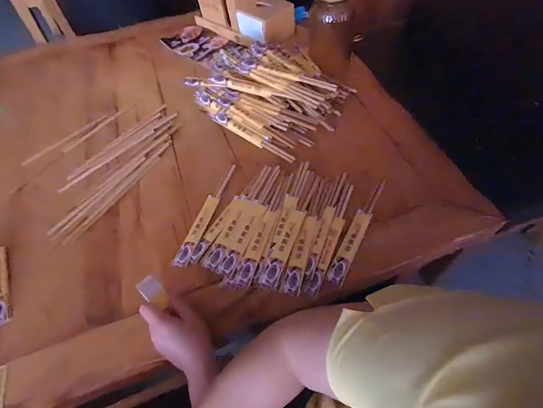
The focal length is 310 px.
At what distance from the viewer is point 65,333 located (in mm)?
526

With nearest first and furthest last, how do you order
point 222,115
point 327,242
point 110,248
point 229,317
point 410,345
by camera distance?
point 410,345, point 229,317, point 327,242, point 110,248, point 222,115

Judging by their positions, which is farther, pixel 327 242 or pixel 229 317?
pixel 327 242

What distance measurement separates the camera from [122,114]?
0.844 m

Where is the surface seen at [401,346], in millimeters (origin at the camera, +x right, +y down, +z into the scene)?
(98, 108, 225)

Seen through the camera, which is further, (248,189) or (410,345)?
(248,189)

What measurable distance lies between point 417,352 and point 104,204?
649 mm

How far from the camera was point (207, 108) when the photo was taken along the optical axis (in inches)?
31.49

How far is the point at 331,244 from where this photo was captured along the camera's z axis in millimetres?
543

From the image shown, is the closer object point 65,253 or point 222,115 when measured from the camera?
point 65,253

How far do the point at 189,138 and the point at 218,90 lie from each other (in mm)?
143

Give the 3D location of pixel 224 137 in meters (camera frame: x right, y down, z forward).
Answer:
(-0.110, -0.159, 0.744)

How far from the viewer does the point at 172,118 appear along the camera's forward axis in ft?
2.673

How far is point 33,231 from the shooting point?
642 millimetres

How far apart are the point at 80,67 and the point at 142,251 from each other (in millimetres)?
712

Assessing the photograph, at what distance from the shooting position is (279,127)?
2.350 feet

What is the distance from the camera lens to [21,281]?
1.935 ft

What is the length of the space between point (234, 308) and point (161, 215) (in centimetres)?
25.8

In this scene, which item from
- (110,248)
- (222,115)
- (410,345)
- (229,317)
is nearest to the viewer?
(410,345)

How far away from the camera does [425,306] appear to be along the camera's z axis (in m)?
0.221

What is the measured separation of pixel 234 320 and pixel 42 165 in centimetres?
60.7

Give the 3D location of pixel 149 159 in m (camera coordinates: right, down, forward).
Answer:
(-0.278, -0.101, 0.728)

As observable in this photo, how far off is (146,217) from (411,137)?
586mm
